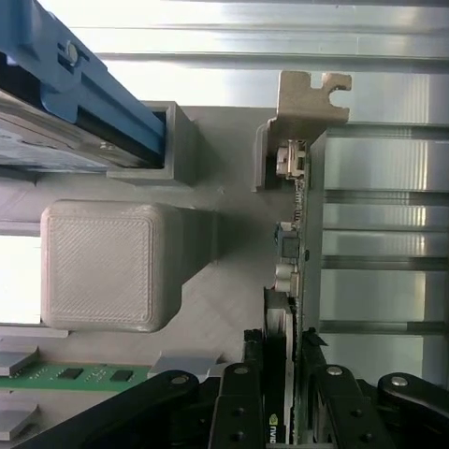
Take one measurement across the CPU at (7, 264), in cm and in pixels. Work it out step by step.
Actual size ≈ 5.2 cm
Opposite edges: (7, 232), (7, 325)
Size in the image = 325 - 232 = 93 px
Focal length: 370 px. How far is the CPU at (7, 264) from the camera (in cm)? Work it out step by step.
Depth = focal length * actual size / size in the image = 370 * 5.2 / 93 = 20.7 cm
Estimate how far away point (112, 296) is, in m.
0.076
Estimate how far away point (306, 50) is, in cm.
21.8
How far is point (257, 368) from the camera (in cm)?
10.8
